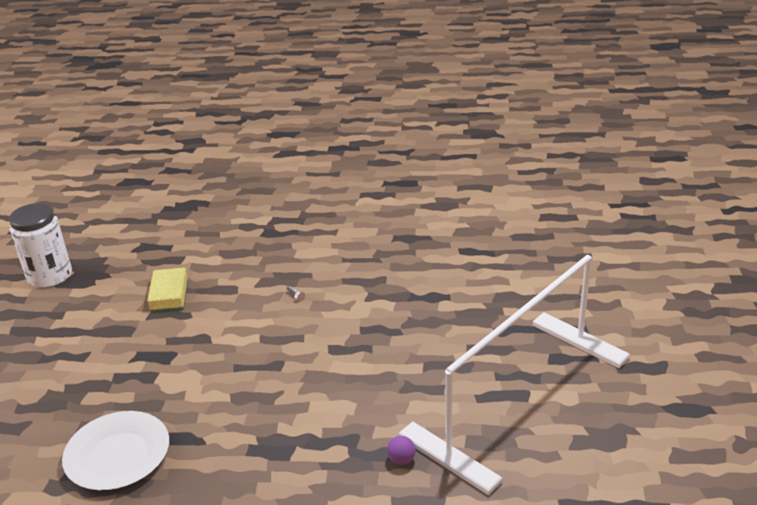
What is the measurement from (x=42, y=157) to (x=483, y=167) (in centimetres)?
97.7

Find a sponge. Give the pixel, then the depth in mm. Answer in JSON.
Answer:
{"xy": [168, 290], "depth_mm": 1585}

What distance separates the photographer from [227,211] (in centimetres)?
184.2

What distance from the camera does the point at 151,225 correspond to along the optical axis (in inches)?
71.34

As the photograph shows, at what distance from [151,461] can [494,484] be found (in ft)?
1.55

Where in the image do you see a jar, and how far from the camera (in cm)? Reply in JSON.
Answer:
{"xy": [39, 245], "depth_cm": 160.2}

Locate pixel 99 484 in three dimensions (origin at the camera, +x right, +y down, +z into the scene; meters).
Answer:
(-0.378, 0.315, 1.256)

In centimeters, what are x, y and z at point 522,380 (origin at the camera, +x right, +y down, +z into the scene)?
(21.9, 19.5, 140.5)

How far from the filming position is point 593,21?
8.426 ft

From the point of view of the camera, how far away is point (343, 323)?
1536mm

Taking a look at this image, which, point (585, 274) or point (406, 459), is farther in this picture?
point (585, 274)

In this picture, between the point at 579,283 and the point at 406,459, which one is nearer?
the point at 406,459

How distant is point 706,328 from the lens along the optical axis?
1.48 meters

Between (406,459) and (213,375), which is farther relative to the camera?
(213,375)

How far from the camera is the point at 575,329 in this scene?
1479mm

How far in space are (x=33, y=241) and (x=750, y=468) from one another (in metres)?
1.19

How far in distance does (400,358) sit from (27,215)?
2.296 ft

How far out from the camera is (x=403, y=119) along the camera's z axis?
7.002 ft

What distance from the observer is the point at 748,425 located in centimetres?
130.9
